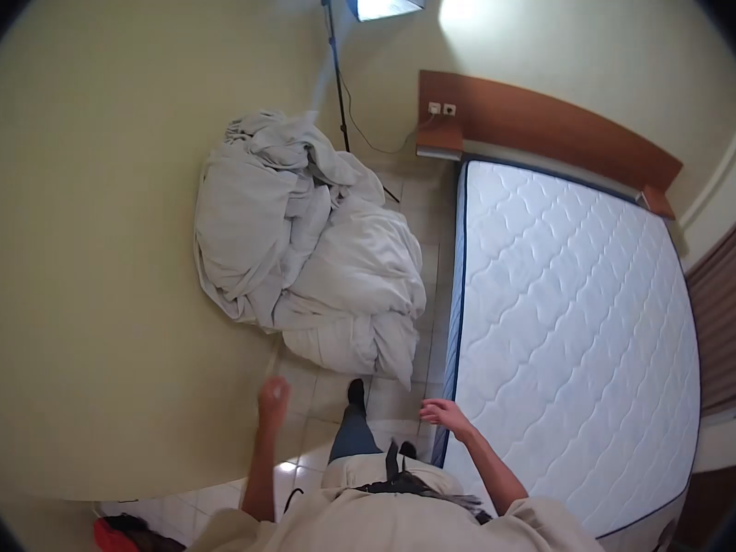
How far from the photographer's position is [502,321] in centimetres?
107.9

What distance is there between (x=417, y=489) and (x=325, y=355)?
2.064ft

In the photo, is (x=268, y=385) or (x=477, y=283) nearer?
(x=268, y=385)

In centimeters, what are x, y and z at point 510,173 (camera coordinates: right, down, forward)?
(88.1, -63.3, 151.5)

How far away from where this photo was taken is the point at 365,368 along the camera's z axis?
1.035 metres

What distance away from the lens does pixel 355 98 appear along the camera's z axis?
1495 millimetres

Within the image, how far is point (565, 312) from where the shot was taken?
108.4 centimetres

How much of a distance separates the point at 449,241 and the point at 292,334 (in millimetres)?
1429

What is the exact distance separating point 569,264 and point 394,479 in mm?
1367

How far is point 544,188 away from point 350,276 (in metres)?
1.436

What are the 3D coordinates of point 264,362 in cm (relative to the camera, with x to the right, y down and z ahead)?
(-58.0, 48.6, 145.8)

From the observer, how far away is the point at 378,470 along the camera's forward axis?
483mm

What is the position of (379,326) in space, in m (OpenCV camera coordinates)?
(0.040, 0.180, 1.004)

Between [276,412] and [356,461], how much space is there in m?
0.217

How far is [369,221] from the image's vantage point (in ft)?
2.990

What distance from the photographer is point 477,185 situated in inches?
56.10

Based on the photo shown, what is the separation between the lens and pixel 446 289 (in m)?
1.796

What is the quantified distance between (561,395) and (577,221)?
1.149 m

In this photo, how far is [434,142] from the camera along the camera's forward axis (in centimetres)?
177.9
